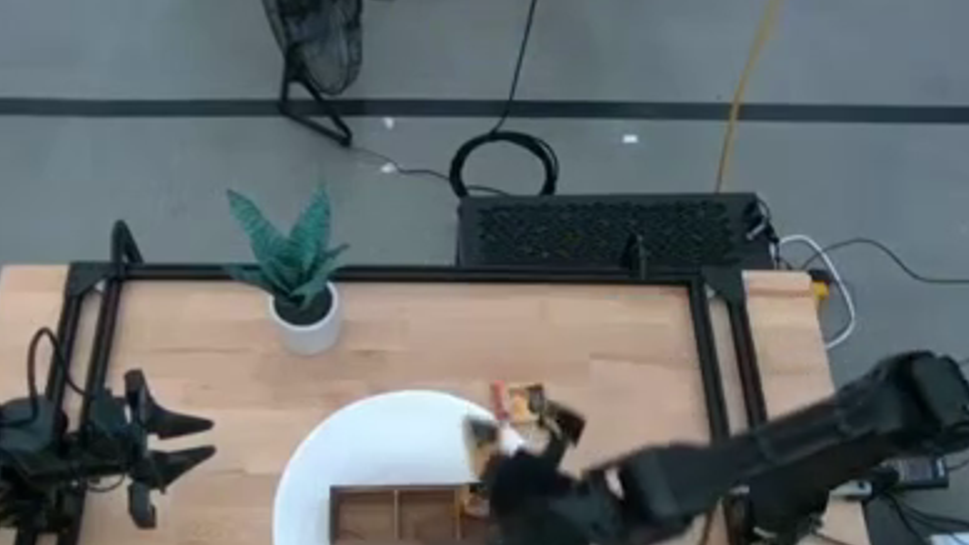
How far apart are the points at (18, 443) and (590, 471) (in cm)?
54.9
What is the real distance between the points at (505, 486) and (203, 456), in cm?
34.3
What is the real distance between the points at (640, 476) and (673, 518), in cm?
4.4
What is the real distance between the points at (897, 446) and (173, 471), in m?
0.708
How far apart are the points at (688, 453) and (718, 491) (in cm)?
3.9
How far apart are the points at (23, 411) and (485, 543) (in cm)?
48.3
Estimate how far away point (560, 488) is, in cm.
76.9
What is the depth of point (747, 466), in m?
0.667
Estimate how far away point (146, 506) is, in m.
0.827
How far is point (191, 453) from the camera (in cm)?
88.3
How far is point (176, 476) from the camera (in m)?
0.896
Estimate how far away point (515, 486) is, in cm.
76.8
